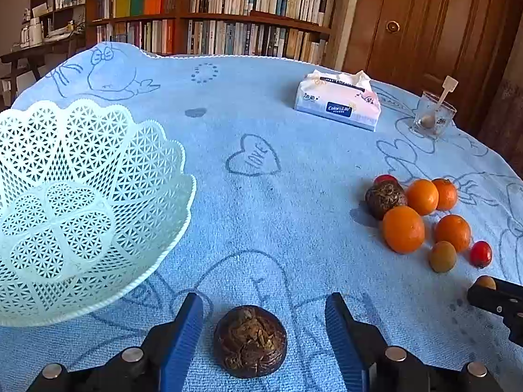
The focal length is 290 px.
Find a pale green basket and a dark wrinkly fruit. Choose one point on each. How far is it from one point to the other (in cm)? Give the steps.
Pale green basket: pixel (50, 212), depth ≈ 18.3 cm
Dark wrinkly fruit: pixel (251, 340), depth ≈ 13.4 cm
Difference across the image ≈ 17.7 cm
Depth difference = 18.3 - 13.4 = 4.9 cm
Total distance = √(difference across the image² + depth difference²) = √(17.7² + 4.9²) = 18.4 cm
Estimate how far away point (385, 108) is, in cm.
48.5
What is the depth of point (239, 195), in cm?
25.0
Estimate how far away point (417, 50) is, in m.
1.076
